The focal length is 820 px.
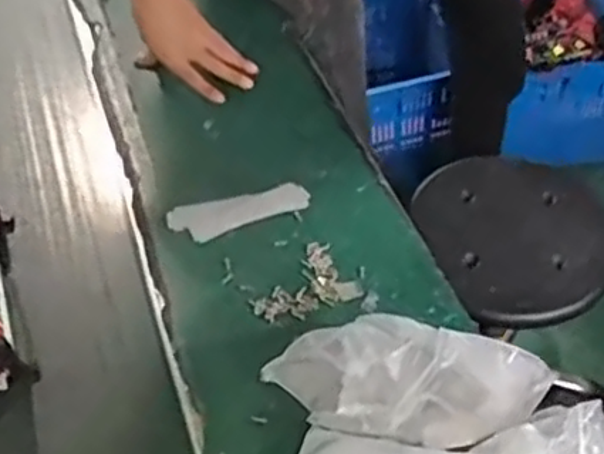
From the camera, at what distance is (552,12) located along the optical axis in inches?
80.57

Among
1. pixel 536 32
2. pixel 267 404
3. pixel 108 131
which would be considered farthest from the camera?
pixel 536 32

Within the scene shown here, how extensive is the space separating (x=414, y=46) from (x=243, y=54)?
955 mm

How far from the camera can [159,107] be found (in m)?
1.06

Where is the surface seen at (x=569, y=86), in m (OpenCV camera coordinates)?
(0.598, -0.315, 1.804)

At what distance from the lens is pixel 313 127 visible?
1.01 meters

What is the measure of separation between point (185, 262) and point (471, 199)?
520mm

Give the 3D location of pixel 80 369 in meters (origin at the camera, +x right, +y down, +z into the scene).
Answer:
(-0.212, 0.137, 0.809)

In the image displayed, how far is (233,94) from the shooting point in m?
1.06

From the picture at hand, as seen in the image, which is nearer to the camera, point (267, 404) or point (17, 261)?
point (267, 404)

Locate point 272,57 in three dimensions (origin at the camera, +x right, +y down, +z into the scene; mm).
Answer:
(-38, -221, 1088)

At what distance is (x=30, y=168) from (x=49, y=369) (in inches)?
11.13

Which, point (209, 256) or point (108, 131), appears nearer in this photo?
point (209, 256)

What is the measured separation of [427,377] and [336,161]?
38.0 cm

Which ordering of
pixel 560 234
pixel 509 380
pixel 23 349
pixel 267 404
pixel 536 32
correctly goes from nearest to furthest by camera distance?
pixel 509 380 → pixel 267 404 → pixel 23 349 → pixel 560 234 → pixel 536 32

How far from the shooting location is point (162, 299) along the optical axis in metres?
0.85

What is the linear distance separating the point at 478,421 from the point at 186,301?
1.105 feet

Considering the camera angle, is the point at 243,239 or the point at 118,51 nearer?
the point at 243,239

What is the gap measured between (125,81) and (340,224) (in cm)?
38.1

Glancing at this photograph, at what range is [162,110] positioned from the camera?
105.7cm

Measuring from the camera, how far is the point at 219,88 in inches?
41.77

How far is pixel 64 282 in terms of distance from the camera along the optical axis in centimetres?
88.5

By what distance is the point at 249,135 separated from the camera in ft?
3.38
